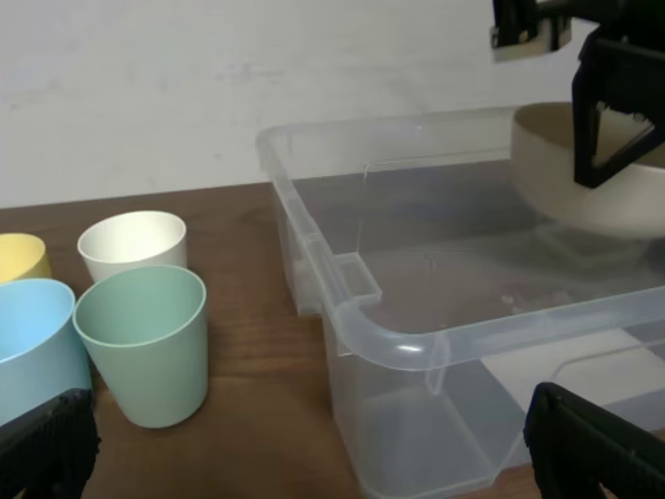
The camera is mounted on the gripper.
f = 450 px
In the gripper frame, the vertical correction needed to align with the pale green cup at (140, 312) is 10.2 cm down.
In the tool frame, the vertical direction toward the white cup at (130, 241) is down.
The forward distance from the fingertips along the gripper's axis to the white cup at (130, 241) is 25.9 cm.
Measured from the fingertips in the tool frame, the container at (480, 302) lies 15.2 cm to the right, 13.6 cm down and 25.4 cm forward.
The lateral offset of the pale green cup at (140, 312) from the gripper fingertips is 11.1 cm to the left.
